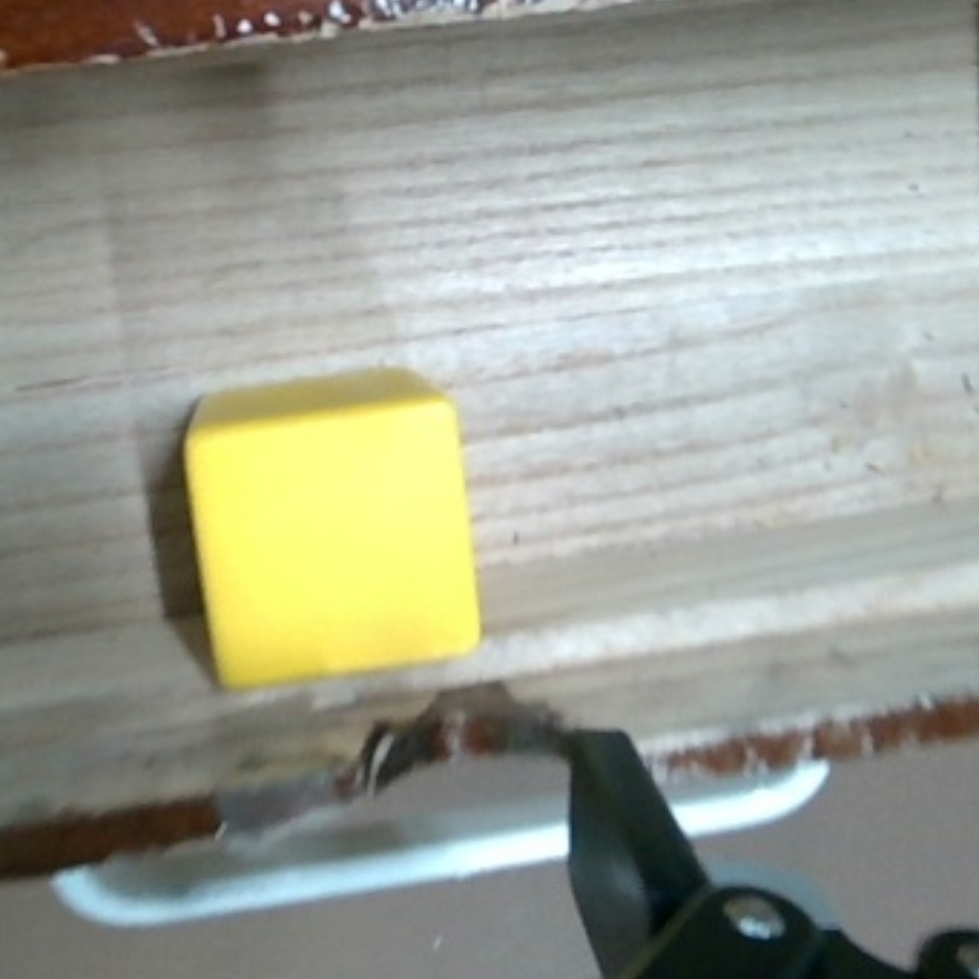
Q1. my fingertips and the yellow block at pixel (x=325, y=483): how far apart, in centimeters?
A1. 5.7 cm

